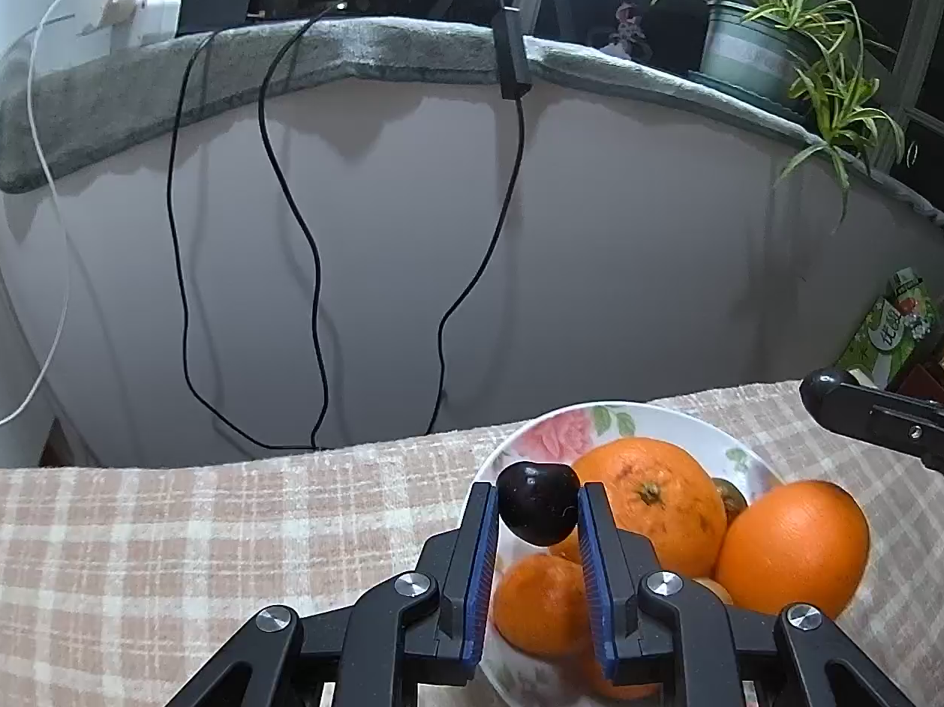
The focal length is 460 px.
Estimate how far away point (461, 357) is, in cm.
44.8
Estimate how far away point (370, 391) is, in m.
0.434
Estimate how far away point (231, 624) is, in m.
0.137
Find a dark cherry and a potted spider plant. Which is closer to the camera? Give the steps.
Dark cherry: at (536, 494), depth ≈ 11.6 cm
Potted spider plant: at (757, 43), depth ≈ 35.6 cm
Comparison: 11.6 < 35.6
Closer: dark cherry
